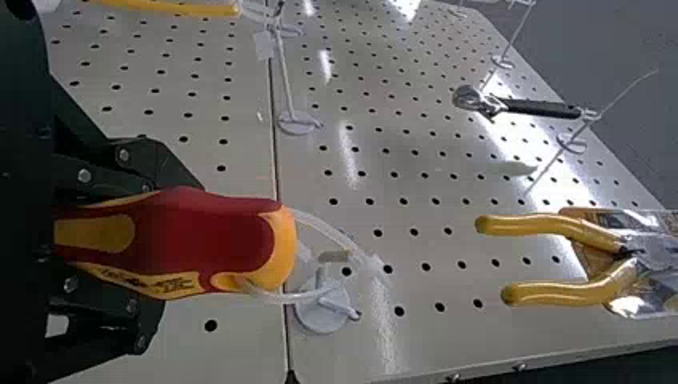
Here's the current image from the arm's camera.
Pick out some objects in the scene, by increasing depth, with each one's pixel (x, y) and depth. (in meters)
- white plastic hook: [328, 312]; 0.204 m
- yellow-handled pliers: [635, 256]; 0.207 m
- white plastic hook: [501, 60]; 0.512 m

